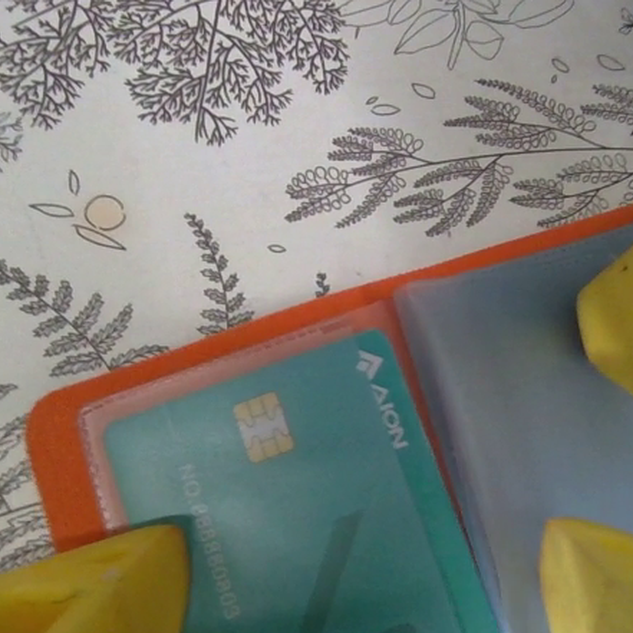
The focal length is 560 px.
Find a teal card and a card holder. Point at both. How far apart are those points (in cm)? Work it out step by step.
Teal card: pixel (306, 533), depth ≈ 9.8 cm
Card holder: pixel (58, 460), depth ≈ 9.9 cm
Gap in the image plane ≈ 4.6 cm
Depth gap = 9.9 - 9.8 = 0.1 cm
Distance = √(gap in the image plane² + depth gap²) = √(4.6² + 0.1²) = 4.6 cm
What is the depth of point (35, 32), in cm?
11.1
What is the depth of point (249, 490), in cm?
9.8
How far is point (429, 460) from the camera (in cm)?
10.2
